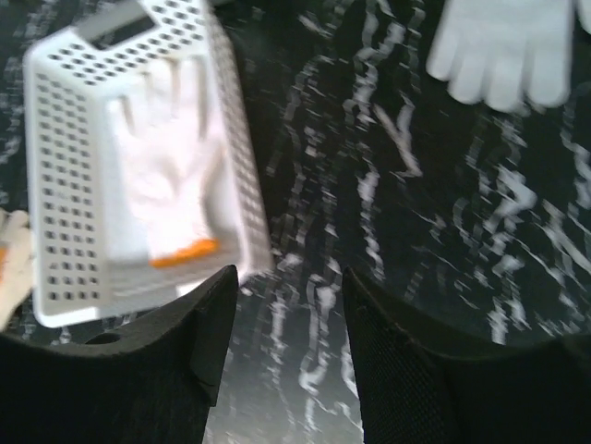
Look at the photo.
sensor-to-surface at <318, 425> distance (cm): 32.0
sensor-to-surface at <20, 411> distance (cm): 3.6
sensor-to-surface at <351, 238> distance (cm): 34.0
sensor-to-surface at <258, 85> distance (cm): 39.5
